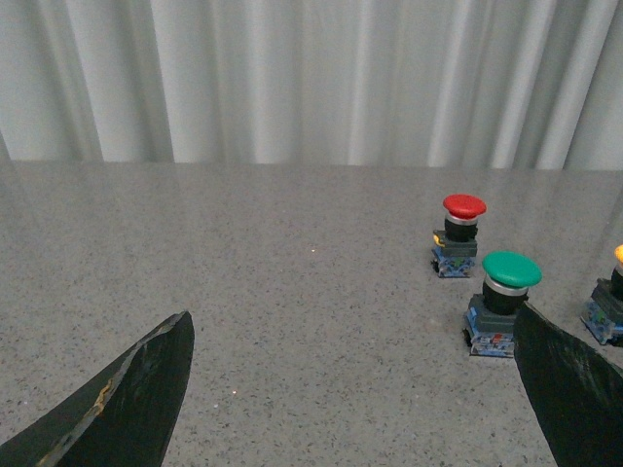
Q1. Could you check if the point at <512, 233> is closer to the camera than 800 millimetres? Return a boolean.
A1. True

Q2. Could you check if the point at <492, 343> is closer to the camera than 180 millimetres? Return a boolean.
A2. False

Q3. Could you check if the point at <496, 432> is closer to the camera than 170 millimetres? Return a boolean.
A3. False

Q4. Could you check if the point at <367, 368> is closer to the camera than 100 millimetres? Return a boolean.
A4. False

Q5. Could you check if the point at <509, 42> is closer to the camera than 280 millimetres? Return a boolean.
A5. False

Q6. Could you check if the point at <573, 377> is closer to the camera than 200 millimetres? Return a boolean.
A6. True

